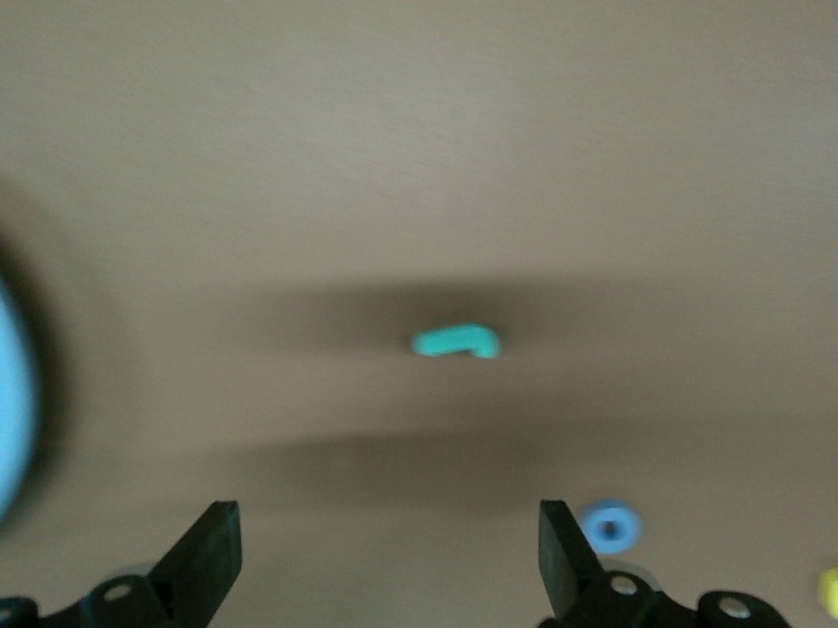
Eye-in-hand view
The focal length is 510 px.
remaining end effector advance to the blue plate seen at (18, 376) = 1.6 in
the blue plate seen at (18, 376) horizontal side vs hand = Left
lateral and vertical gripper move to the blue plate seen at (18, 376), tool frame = Left 6.0 in; up 1.4 in
